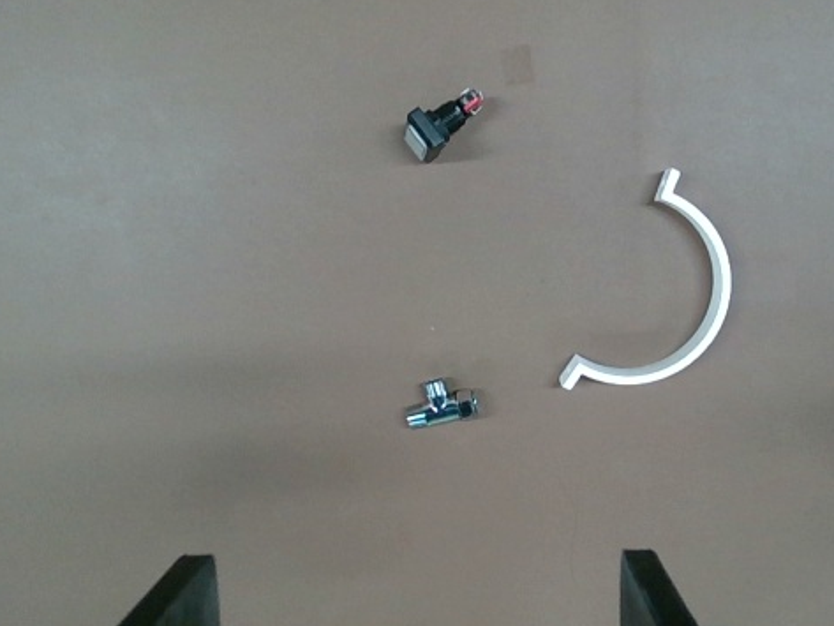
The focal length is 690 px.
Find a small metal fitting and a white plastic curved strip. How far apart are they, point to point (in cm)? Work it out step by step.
Small metal fitting: at (443, 406), depth ≈ 56.5 cm
White plastic curved strip: at (579, 367), depth ≈ 55.7 cm
Offset across the image ≈ 11.5 cm
Depth offset = 56.5 - 55.7 = 0.8 cm
Total distance = √(offset across the image² + depth offset²) = √(11.5² + 0.8²) = 11.5 cm
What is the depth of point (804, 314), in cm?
55.9
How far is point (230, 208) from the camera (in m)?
0.568
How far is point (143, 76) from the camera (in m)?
0.557
